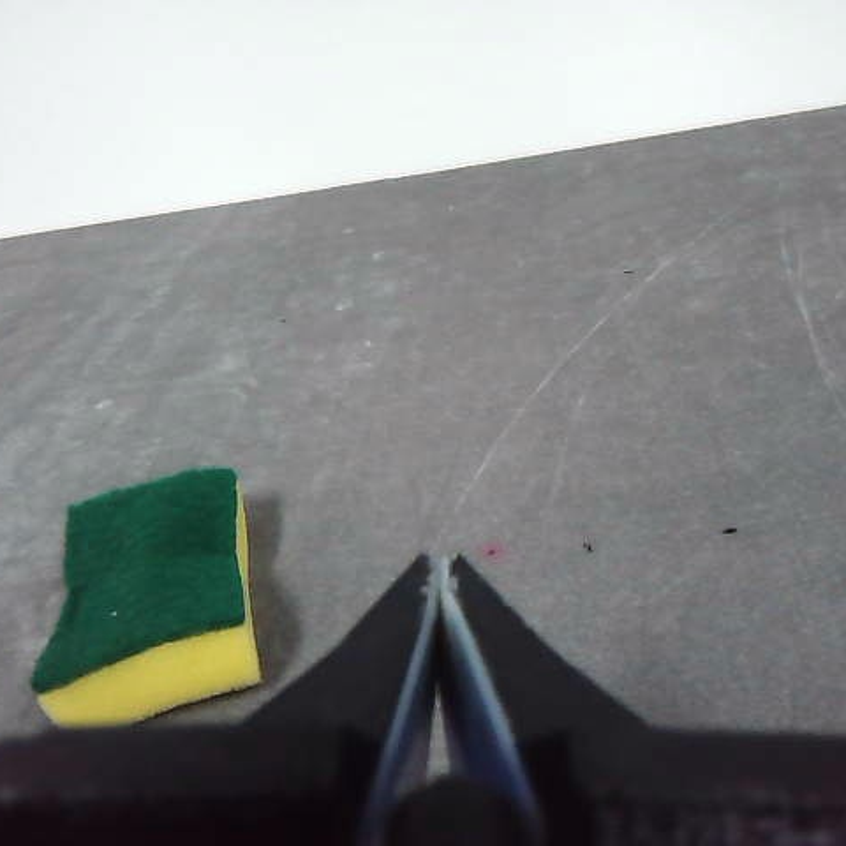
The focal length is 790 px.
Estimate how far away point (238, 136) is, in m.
0.73
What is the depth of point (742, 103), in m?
0.71
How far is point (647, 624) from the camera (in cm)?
27.1
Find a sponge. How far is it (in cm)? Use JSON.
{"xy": [154, 633], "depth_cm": 25.6}
